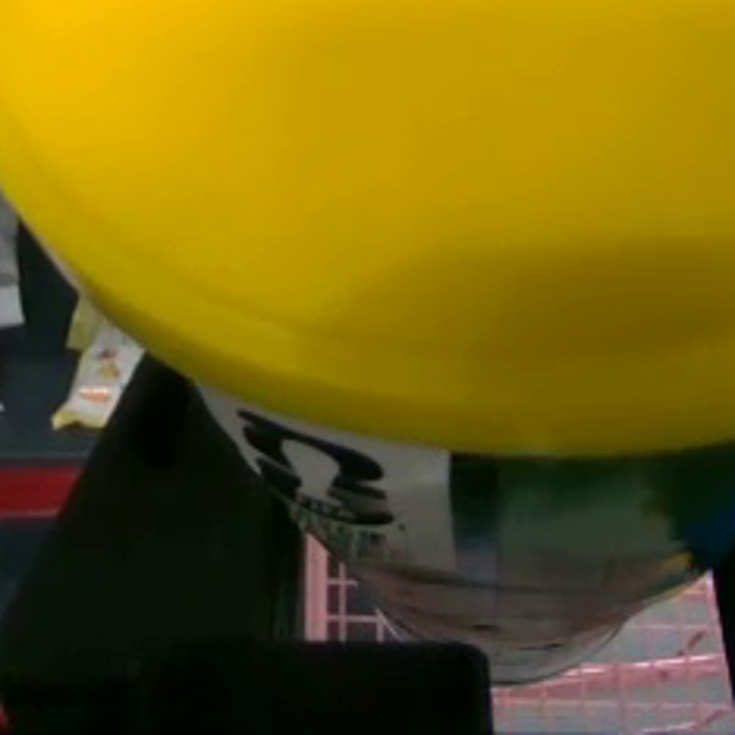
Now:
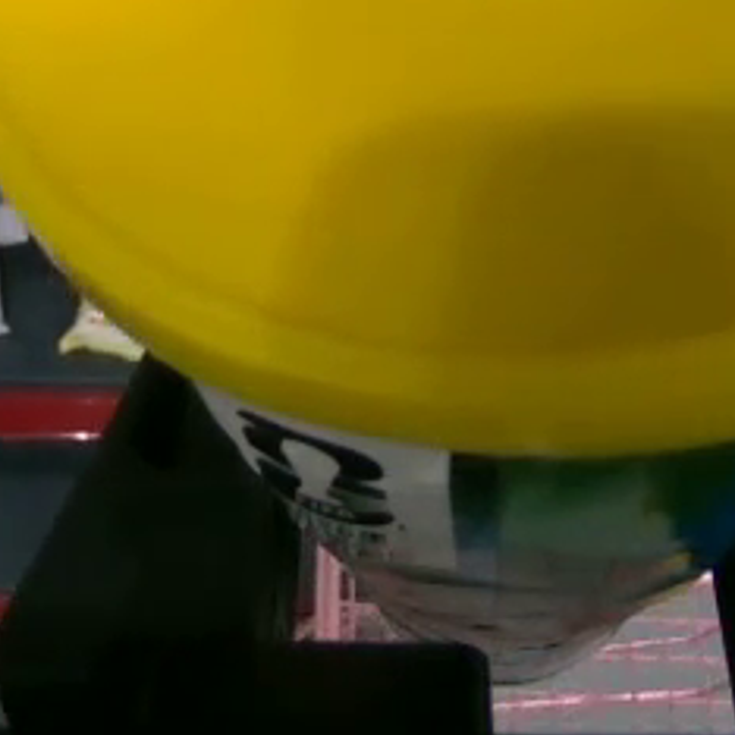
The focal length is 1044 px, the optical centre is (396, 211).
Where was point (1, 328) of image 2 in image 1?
out of view
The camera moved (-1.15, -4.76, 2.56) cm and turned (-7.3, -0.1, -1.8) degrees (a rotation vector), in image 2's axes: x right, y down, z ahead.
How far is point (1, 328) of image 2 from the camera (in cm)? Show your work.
Same point in image 1: out of view, so can't triangulate
Depth by eye ≈ 73.7 cm
